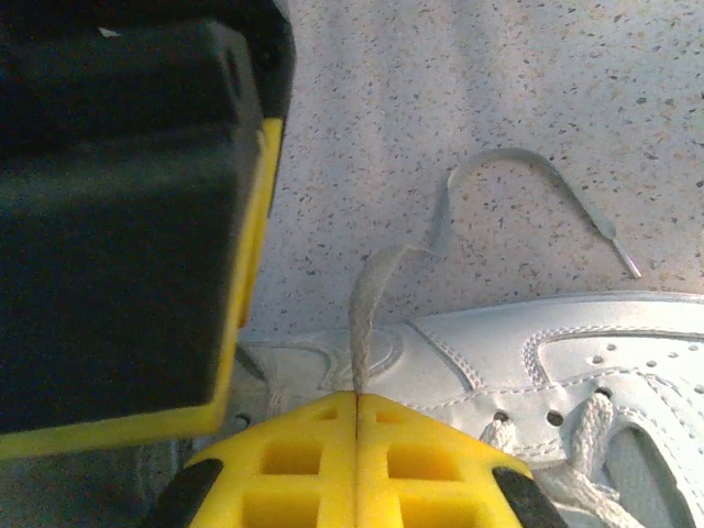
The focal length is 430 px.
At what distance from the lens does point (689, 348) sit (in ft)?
0.371

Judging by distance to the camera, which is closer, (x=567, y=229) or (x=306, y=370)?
(x=306, y=370)

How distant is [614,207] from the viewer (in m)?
0.179

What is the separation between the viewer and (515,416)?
0.109m

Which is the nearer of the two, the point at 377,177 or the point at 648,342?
the point at 648,342

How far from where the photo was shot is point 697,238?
0.163 m

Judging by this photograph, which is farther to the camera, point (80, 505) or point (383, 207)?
point (383, 207)

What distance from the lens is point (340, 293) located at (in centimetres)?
22.1

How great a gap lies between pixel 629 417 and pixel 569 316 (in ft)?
0.139

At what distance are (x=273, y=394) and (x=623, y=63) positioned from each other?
8.40 inches

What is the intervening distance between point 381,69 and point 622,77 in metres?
0.130

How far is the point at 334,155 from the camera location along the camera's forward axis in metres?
0.253

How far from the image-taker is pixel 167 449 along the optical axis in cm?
19.4

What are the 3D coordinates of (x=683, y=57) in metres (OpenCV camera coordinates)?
(0.147, -0.091, 0.188)

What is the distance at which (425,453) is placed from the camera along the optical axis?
71 millimetres

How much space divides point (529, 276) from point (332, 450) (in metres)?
0.143

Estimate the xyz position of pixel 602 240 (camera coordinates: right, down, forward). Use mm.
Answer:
(104, -10, 177)
